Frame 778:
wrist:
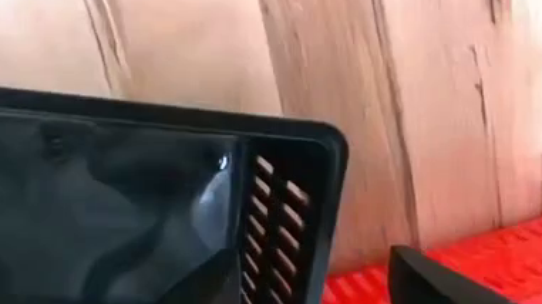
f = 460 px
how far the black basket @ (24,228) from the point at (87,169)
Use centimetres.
roughly 3.0 cm
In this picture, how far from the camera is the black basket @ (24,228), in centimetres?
roughly 15.4 cm
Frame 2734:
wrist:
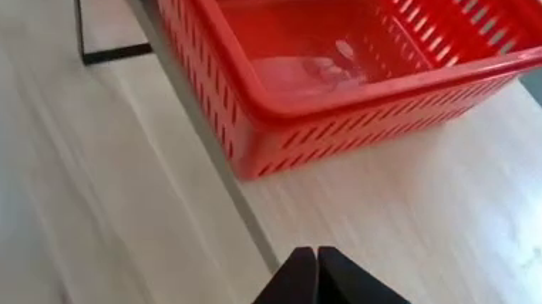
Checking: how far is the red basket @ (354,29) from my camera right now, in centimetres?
roughly 25.1 cm
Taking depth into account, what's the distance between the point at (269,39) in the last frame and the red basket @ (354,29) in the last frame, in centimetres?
roughly 5.2 cm
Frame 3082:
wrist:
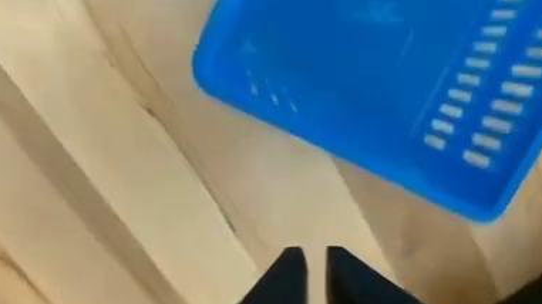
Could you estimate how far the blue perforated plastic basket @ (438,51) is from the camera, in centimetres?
roughly 19.8 cm
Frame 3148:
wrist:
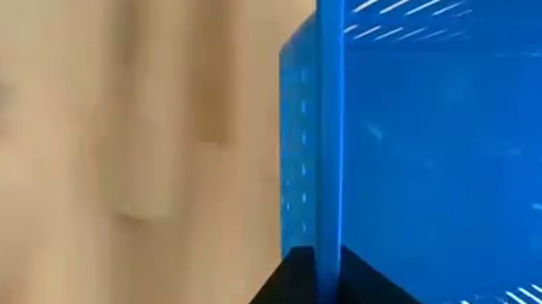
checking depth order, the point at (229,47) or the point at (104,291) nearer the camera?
the point at (104,291)
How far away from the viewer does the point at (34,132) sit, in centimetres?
roughly 25.9 cm
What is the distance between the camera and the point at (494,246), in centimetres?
roughly 22.4 cm
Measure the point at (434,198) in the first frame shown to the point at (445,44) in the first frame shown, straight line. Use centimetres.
roughly 5.8 cm
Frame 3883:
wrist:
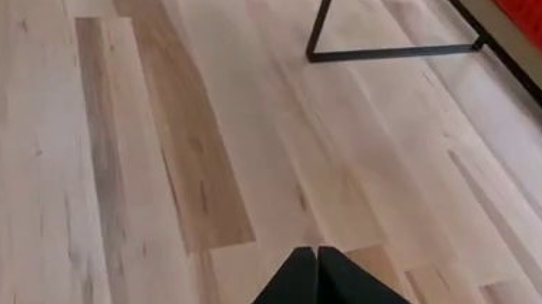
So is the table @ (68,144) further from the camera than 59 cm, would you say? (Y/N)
N
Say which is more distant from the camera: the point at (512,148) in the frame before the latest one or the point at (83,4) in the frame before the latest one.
the point at (83,4) in the frame before the latest one
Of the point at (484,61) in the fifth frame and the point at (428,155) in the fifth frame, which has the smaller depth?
the point at (428,155) in the fifth frame
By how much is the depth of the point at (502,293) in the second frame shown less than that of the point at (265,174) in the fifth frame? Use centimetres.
13.0 cm
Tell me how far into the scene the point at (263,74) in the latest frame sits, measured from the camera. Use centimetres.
roughly 38.7 cm
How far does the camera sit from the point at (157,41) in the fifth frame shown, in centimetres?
roughly 38.6 cm
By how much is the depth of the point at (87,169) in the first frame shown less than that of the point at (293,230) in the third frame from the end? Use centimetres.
5.6 cm
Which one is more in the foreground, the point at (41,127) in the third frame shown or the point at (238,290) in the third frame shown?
the point at (41,127) in the third frame shown
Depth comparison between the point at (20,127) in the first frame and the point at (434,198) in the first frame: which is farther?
the point at (434,198) in the first frame
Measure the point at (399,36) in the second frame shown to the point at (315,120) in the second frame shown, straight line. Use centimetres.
roughly 14.2 cm
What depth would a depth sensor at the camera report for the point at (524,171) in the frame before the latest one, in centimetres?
roughly 22.8 cm
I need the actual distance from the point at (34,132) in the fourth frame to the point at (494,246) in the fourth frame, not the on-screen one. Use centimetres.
roughly 25.2 cm
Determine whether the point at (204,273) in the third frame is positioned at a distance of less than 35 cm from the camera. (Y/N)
Y
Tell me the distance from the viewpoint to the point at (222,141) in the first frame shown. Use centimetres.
roughly 15.6 cm
